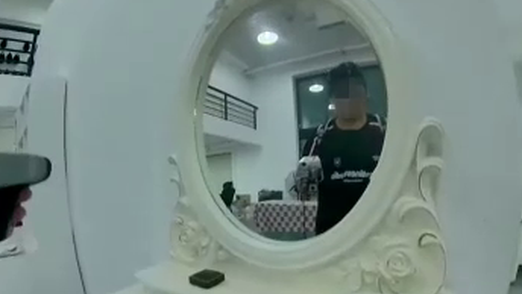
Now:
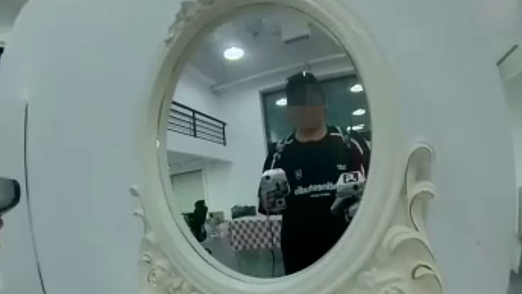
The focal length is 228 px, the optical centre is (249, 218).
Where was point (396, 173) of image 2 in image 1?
[408, 148]
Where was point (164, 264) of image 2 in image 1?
[195, 225]
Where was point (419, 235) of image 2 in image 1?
[426, 205]
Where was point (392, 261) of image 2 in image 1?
[400, 228]
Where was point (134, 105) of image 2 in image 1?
[175, 81]
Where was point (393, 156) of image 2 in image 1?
[406, 133]
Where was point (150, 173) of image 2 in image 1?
[187, 144]
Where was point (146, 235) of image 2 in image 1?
[180, 199]
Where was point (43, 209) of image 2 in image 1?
[82, 177]
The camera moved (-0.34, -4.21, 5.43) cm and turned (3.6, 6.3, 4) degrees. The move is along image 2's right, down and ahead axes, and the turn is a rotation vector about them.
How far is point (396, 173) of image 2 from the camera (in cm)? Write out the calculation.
In image 1: (408, 148)
Lens distortion: too large to triangulate
Depth by eye: about 28.7 cm
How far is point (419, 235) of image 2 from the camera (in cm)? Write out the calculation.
In image 1: (426, 205)
Lens distortion: too large to triangulate
Depth by eye: about 28.7 cm
